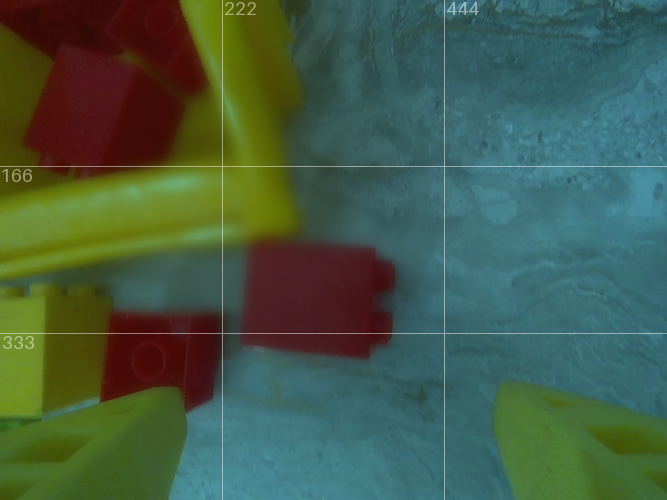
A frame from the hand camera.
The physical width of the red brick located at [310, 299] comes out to 0.039 m.
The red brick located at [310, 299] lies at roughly 0.116 m from the camera.
